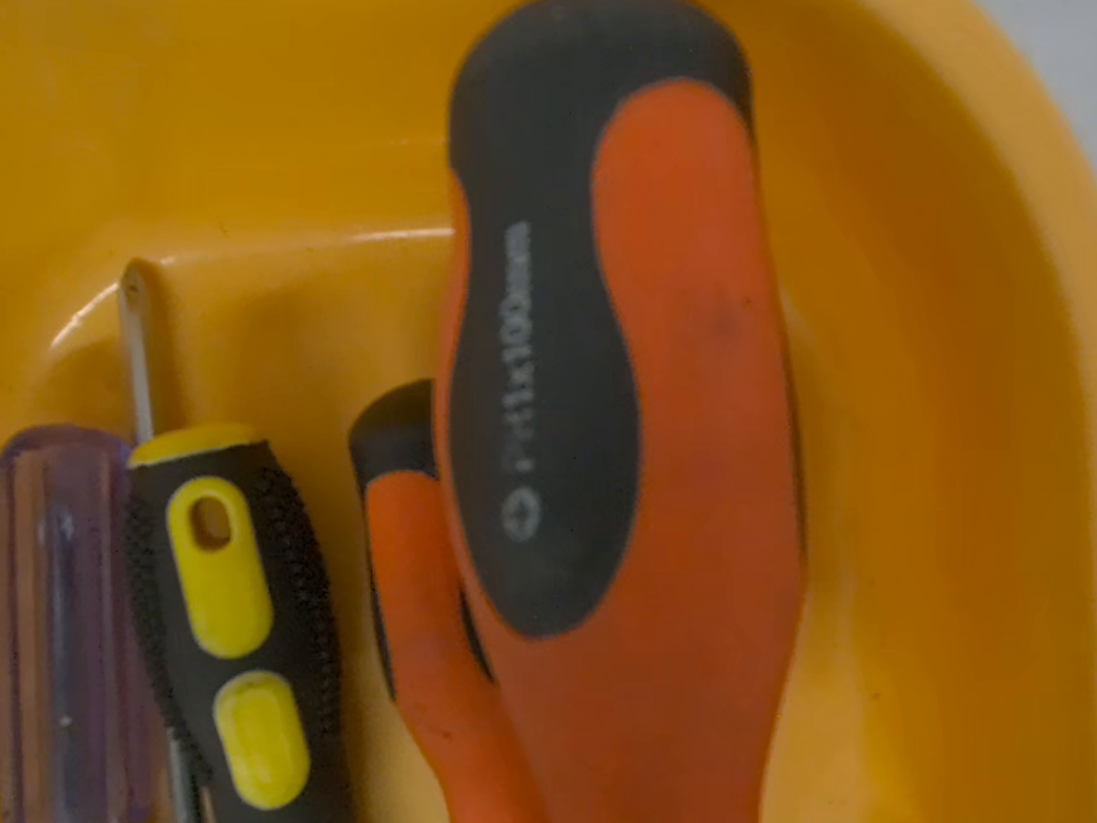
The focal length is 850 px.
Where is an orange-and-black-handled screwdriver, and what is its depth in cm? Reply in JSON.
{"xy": [612, 414], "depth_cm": 6.5}
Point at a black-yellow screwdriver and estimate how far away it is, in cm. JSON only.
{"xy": [226, 557], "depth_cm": 11.5}
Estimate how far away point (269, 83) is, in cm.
10.2
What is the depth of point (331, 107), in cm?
10.8
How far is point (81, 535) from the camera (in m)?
0.127
